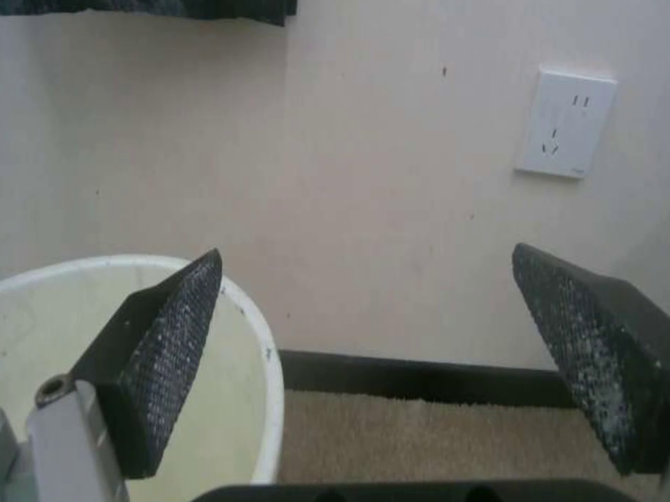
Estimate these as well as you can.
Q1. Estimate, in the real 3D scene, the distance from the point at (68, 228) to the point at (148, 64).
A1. The distance is about 0.208 m.

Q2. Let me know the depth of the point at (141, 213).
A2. About 0.444 m.

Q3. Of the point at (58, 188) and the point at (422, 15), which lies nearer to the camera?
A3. The point at (422, 15) sits closer.

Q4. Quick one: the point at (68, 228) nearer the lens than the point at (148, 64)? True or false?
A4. False

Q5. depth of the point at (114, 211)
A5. Maybe 0.442 m.

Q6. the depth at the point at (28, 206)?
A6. The depth is 0.439 m.

